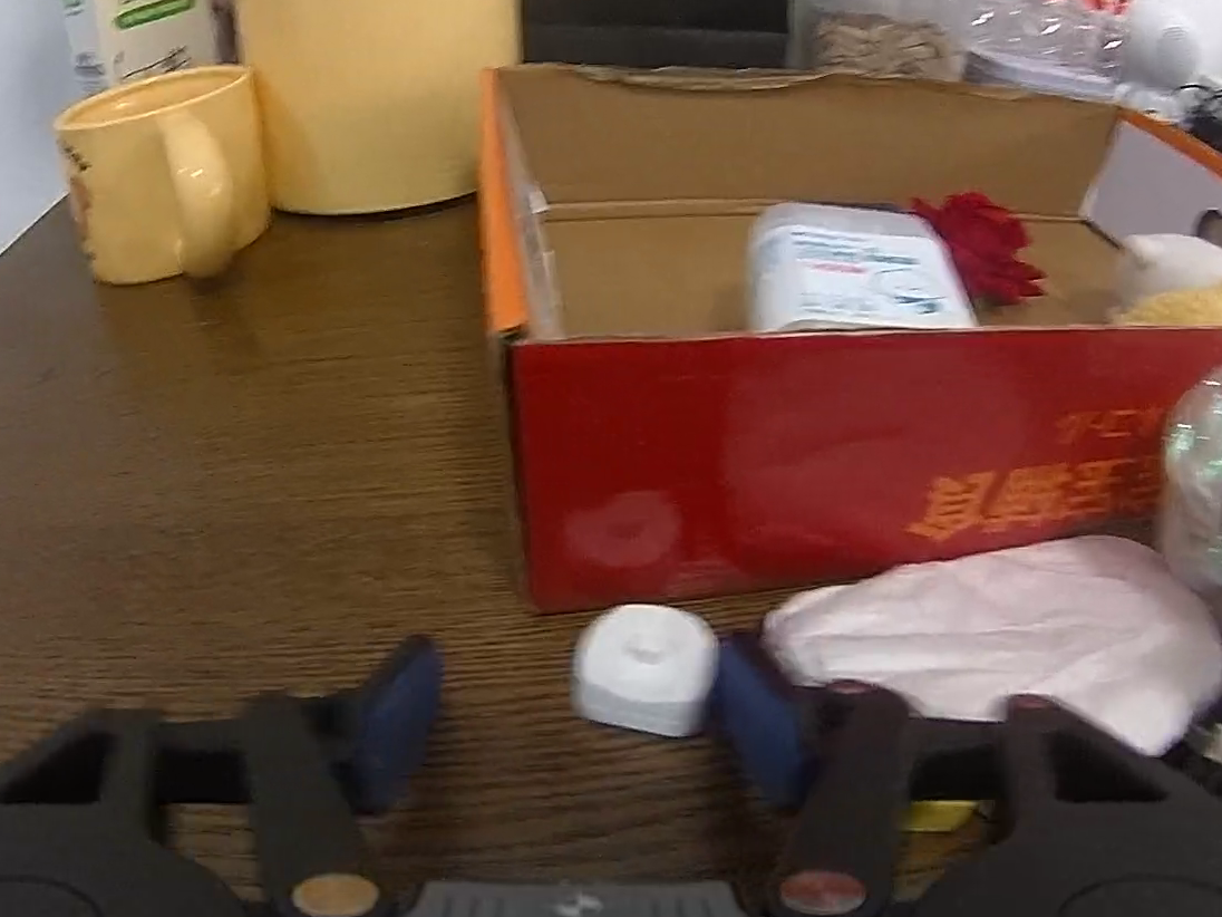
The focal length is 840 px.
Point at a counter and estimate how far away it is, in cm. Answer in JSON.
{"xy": [143, 505], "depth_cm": 21.3}
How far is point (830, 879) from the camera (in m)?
0.062
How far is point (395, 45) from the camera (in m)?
0.326
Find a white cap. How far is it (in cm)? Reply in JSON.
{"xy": [645, 667], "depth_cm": 15.7}
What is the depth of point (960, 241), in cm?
28.7
